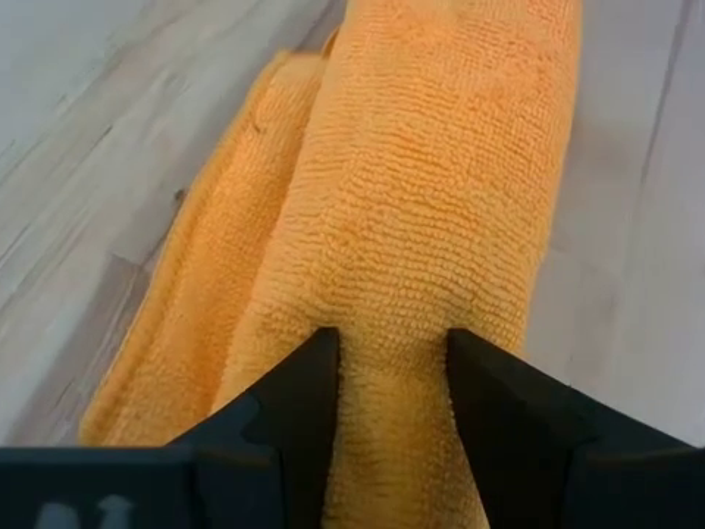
Q1. Report the depth value at the spot at pixel (503, 379). I need it in m.
A1. Its depth is about 0.08m.

Q2. Where along the depth axis is the spot at pixel (685, 188), counting from the camera (m)?
A2. 0.14m from the camera.

Q3. Which of these two is further from the camera: the spot at pixel (558, 503), the spot at pixel (364, 303)?
A3. The spot at pixel (364, 303) is more distant.

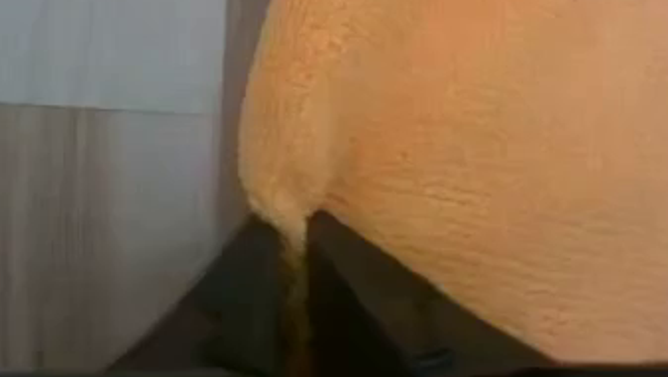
Q4. Report the depth value at the spot at pixel (575, 360). I need it in m.
A4. Its depth is about 0.12m.

Q5. Where along the depth axis is the spot at pixel (474, 18), counting from the camera (m)?
A5. 0.12m from the camera.

Q6. Which of these two is further from the camera: the spot at pixel (252, 223), the spot at pixel (577, 104)?
A6. The spot at pixel (577, 104) is more distant.

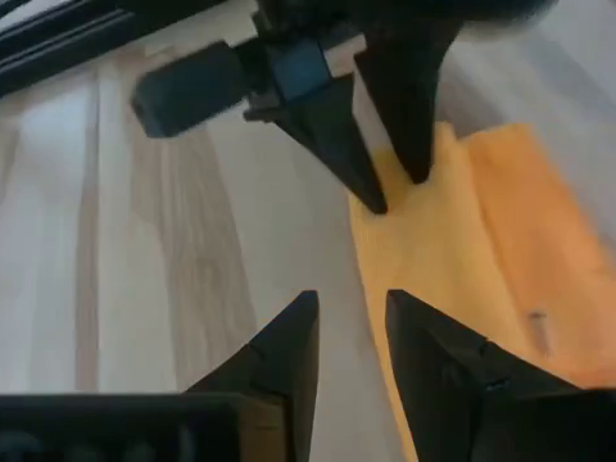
Q7. Report the depth value at the spot at pixel (229, 273). I need it in m.
A7. Its depth is about 0.23m.

Q8. Where along the depth axis is the spot at pixel (342, 239), counting from the camera (m)?
A8. 0.23m from the camera.

Q9. Which of these two is further from the camera: the spot at pixel (347, 212), the spot at pixel (28, 212)?
A9. The spot at pixel (28, 212) is more distant.

